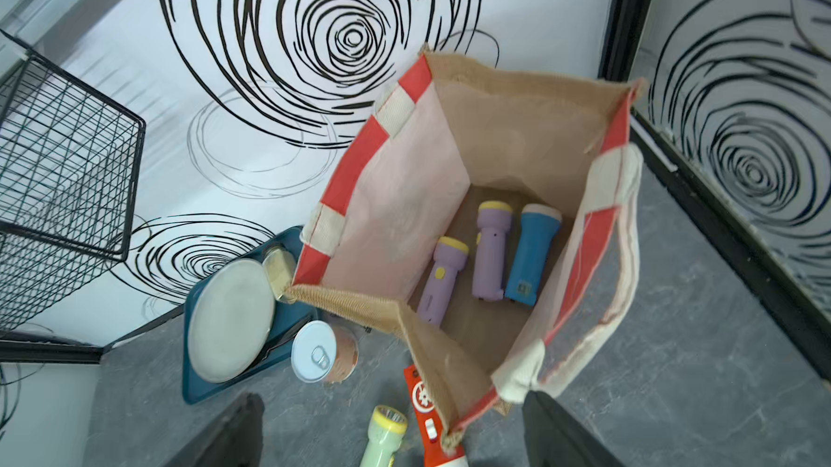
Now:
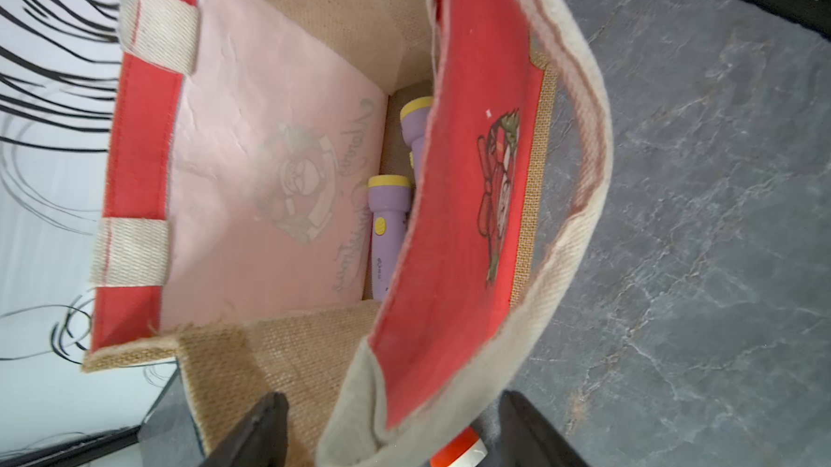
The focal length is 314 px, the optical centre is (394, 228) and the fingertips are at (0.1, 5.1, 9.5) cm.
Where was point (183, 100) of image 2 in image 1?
[380, 149]
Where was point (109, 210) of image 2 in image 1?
[323, 199]
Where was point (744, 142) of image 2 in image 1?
[690, 324]
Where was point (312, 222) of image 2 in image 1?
[398, 251]
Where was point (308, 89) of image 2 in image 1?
[434, 165]
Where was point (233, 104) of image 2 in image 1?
[400, 161]
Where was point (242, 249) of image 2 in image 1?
[364, 251]
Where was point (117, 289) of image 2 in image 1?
[312, 249]
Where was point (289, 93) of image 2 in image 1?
[425, 165]
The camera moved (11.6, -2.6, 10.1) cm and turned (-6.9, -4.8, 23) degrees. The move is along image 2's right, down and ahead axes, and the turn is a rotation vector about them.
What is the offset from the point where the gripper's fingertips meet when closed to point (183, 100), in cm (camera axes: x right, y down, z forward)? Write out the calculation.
Same point in image 1: (380, 149)
Lens distortion: small
Without the rotation = (380, 149) rotated by (6.9, 4.8, -23) degrees = (367, 116)
Parallax in x = 367 - 183 = 184 px
Pixels from centre = 367 - 394 = -27 px
Depth = (focal length * move right - pixels from centre * move ahead) / parallax = (314 * 11.6 - (-27) * 10.1) / 184 = (3642.4 - (-272.7)) / 184 = 3915.1 / 184 = 21.3 cm
Right of the camera ~ -14.3 cm
Down from the camera ~ -8.1 cm
Offset = (right, down, depth) - fingertips = (-14.3, -8.1, 21.3) - (0.1, 5.1, 9.5) = (-14.4, -13.2, 11.8) cm
Is that point where the fingertips would close? no
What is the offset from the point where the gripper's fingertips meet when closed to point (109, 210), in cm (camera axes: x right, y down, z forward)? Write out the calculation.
Same point in image 1: (323, 199)
Lens distortion: small
Without the rotation = (323, 199) rotated by (6.9, 4.8, -23) degrees = (336, 187)
Parallax in x = 336 - 109 = 227 px
Pixels from centre = 336 - 394 = -58 px
Depth = (focal length * move right - pixels from centre * move ahead) / parallax = (314 * 11.6 - (-58) * 10.1) / 227 = (3642.4 - (-585.8)) / 227 = 4228.2 / 227 = 18.6 cm
Right of the camera = (x - centre x) * depth / focal length = (109 - 394) * 18.6 / 314 = -16.9 cm
Down from the camera = (y - centre y) * depth / focal length = (210 - 228) * 18.6 / 314 = -1.1 cm
Offset = (right, down, depth) - fingertips = (-16.9, -1.1, 18.6) - (0.1, 5.1, 9.5) = (-17.0, -6.2, 9.1) cm
Is that point where the fingertips would close? no
